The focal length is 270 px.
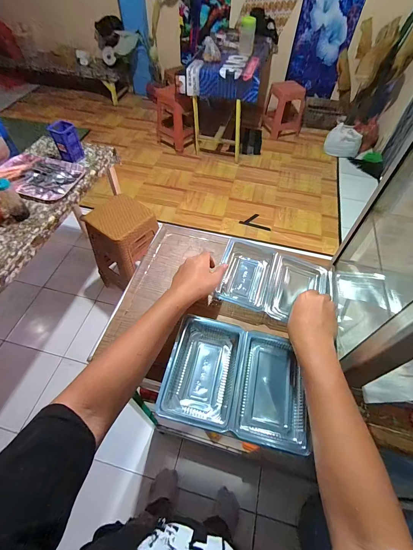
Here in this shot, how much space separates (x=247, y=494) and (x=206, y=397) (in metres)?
1.123

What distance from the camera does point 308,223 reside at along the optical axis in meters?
2.272

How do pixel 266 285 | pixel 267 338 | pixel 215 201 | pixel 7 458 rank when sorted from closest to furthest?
pixel 7 458 < pixel 267 338 < pixel 266 285 < pixel 215 201

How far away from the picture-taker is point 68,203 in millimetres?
1268

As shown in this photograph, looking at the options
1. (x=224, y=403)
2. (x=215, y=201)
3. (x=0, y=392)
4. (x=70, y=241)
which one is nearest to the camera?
(x=224, y=403)

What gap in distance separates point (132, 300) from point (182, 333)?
6.29 inches

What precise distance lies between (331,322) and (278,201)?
2231 mm

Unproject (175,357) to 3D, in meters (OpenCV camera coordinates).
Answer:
(-0.054, 0.148, 0.480)

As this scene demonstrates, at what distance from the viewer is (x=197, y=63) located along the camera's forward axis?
7.689 ft

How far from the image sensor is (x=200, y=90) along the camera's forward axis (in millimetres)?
2469

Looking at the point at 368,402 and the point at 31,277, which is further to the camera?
the point at 31,277

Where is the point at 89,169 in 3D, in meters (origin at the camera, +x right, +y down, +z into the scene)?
(-0.609, -0.550, 1.405)

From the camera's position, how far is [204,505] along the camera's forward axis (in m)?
1.227

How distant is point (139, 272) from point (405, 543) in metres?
0.586

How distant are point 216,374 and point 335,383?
20.2 centimetres

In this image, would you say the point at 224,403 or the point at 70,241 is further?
the point at 70,241

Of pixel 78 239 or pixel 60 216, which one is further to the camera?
pixel 78 239

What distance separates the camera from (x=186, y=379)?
1.585 feet

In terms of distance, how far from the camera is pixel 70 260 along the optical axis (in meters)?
2.123

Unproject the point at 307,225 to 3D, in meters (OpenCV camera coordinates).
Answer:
(0.847, -0.412, 2.256)

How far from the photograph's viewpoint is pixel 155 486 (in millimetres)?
1253

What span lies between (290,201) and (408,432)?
226.9 centimetres

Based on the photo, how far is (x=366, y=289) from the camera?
1.978 feet
